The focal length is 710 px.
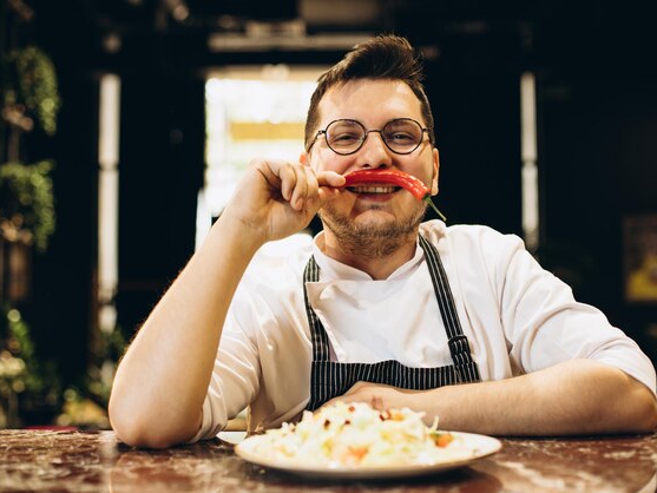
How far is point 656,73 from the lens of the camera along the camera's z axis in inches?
254

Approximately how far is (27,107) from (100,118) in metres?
2.70

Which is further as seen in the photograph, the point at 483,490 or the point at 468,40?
the point at 468,40

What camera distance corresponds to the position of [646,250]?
644 centimetres

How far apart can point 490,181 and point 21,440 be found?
5.81 meters

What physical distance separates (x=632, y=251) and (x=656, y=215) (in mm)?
394

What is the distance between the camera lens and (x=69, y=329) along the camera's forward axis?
6623mm

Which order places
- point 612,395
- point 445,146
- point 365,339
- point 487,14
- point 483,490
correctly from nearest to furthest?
point 483,490 < point 612,395 < point 365,339 < point 487,14 < point 445,146

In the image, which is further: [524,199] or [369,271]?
[524,199]

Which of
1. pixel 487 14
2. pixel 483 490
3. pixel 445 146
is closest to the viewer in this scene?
pixel 483 490

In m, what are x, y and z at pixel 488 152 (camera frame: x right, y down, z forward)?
(1.52, -0.89, 6.74)

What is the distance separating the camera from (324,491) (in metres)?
0.92

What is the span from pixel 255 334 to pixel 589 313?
0.75m

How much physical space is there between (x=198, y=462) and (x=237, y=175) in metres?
5.73

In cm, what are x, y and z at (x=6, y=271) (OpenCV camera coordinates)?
(-195, 15, 430)

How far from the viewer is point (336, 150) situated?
1655 millimetres

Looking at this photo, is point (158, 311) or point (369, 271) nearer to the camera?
point (158, 311)

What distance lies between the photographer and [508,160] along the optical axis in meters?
6.72

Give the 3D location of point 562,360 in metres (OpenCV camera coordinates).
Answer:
(0.52, 0.25, 1.57)

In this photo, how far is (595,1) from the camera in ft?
17.2

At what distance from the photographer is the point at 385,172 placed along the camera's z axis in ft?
5.23

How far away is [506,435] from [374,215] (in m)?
0.57

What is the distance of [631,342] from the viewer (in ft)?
4.81
